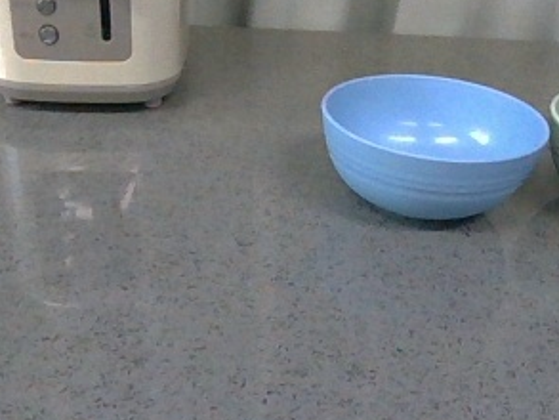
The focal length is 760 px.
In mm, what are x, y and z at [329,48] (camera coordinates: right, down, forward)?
(48, -158, 772)

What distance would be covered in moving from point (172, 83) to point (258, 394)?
0.333m

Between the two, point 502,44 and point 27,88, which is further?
point 502,44

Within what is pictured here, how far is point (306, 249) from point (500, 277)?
0.105 metres

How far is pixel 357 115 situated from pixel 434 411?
23.6cm

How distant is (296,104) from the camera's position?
0.627 metres

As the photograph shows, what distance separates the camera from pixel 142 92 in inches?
22.59

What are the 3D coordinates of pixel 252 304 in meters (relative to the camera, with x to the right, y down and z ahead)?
(-0.013, 0.047, 0.374)

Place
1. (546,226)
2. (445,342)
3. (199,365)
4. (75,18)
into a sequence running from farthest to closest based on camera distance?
(75,18) → (546,226) → (445,342) → (199,365)

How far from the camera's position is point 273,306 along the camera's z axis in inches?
14.72

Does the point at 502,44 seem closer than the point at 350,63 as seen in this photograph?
No

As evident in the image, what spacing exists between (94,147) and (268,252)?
0.178m

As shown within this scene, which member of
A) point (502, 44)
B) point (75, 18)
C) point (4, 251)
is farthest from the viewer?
point (502, 44)

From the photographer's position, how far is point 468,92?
0.508 m

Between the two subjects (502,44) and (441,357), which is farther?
(502,44)

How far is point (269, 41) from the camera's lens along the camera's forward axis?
0.788m

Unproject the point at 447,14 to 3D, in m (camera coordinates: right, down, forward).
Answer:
(0.177, -0.206, 0.834)

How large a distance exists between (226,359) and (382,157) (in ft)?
0.476

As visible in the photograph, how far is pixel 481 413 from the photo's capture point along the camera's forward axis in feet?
1.039

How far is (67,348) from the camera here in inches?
13.16

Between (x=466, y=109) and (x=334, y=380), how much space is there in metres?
0.249

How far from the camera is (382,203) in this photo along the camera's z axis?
0.442 meters

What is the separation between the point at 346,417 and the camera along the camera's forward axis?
308mm
